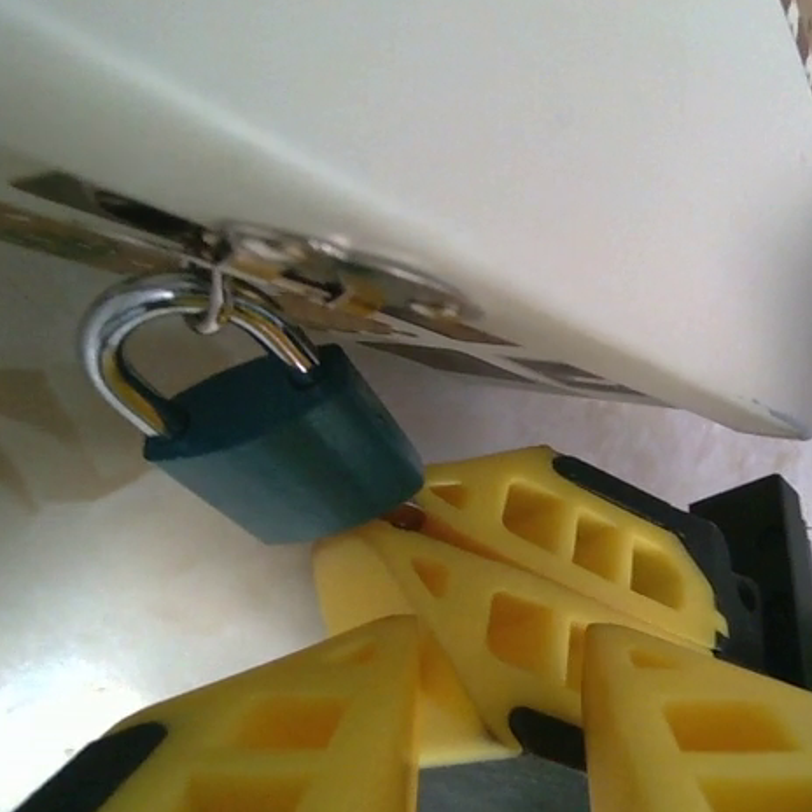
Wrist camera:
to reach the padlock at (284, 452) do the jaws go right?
no
